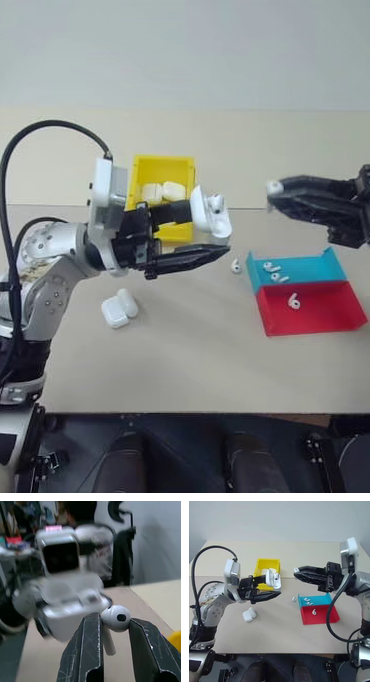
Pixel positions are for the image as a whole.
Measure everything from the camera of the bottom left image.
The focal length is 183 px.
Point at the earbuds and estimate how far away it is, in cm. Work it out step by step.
Location: (115, 617)
Edges: (103, 611), (129, 624)
Apparent size = √((129 − 103)² + (624 − 611)²) = 29 px
True size ≈ 1.5 cm
Depth = focal length × true size / apparent size = 183 × 1.5 / 29 = 9.5 cm
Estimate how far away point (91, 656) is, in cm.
6.2
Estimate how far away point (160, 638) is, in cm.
7.1
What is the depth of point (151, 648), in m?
0.066
